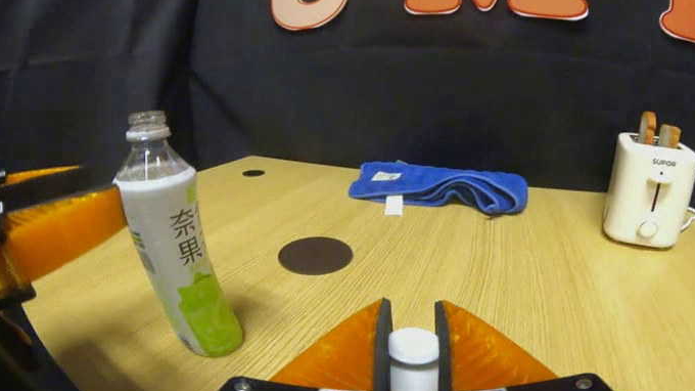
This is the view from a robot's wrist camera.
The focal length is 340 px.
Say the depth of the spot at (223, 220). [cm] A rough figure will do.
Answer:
It's roughly 53 centimeters from the lens.
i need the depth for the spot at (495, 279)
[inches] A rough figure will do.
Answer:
I'd estimate 13 inches.
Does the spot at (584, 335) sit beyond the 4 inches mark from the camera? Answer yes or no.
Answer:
yes
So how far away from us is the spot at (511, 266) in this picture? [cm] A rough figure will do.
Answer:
I'd say 36 centimeters.
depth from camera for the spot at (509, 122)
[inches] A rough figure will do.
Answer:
Maybe 22 inches.
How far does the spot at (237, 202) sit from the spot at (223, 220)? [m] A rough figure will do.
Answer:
They're about 0.09 meters apart.
